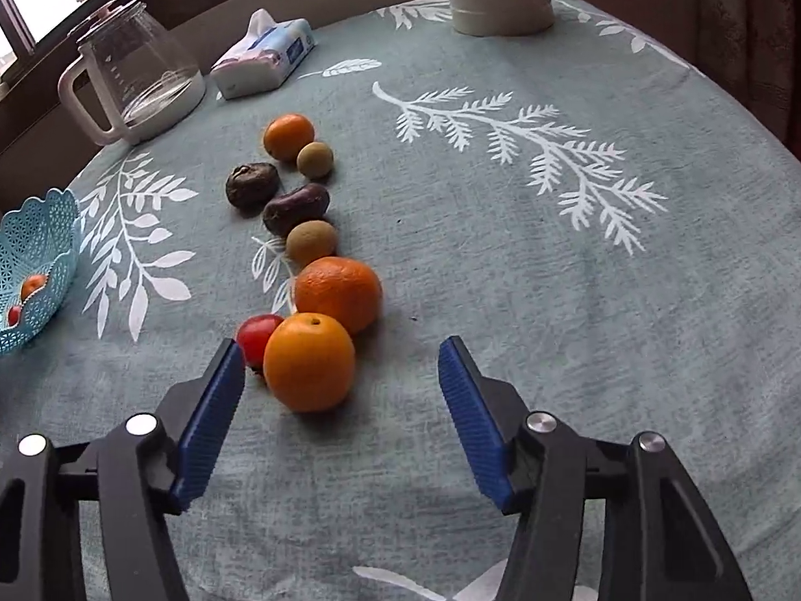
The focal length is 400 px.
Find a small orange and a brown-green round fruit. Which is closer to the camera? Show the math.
Small orange: at (289, 134), depth ≈ 30.4 cm
Brown-green round fruit: at (314, 239), depth ≈ 21.5 cm
Compare the depths: 21.5 < 30.4
Closer: brown-green round fruit
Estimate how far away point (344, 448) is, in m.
0.14
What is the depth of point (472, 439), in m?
0.08
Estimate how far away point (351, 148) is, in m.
0.30
